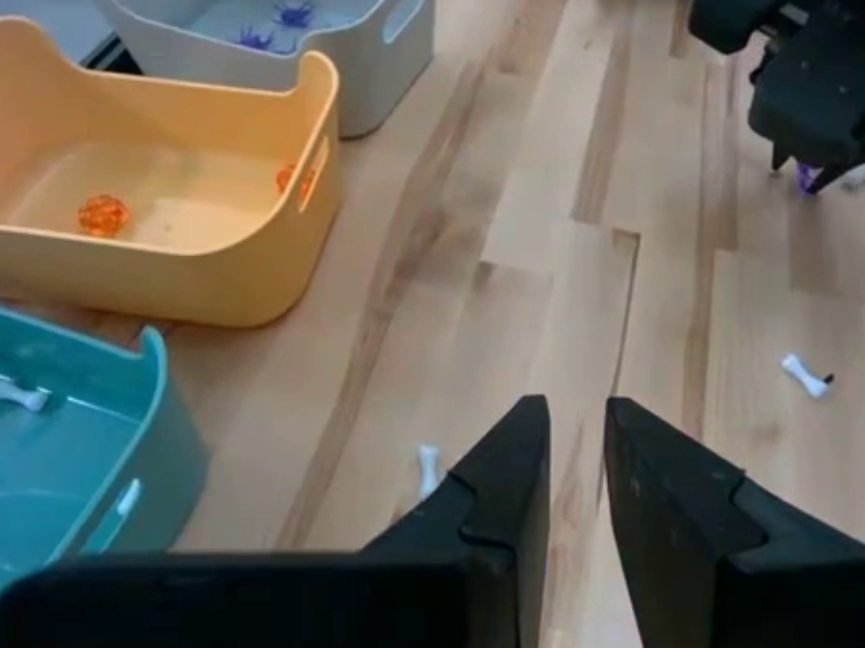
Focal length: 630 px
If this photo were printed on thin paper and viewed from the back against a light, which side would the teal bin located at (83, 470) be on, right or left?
right

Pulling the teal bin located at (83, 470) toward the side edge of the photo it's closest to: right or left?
left

